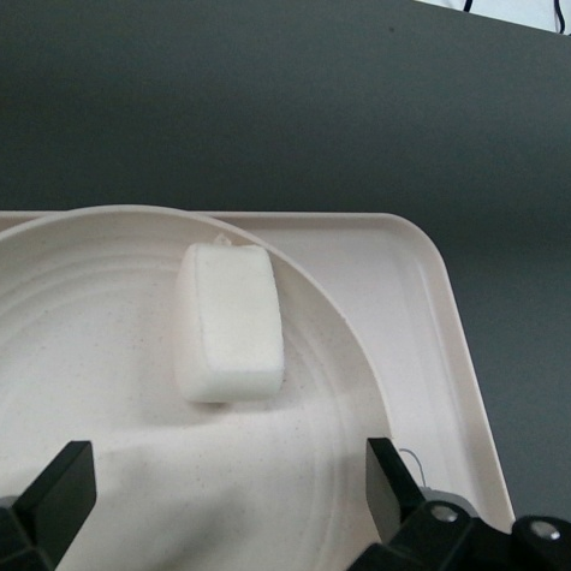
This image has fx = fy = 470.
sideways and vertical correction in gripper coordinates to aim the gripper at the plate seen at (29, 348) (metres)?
0.082 metres to the left and 0.039 metres up
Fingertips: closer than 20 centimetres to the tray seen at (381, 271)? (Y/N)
Y
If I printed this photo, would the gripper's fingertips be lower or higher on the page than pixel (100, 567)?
higher
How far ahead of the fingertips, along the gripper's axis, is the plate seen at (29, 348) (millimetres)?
23 millimetres
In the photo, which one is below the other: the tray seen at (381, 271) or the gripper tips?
the gripper tips
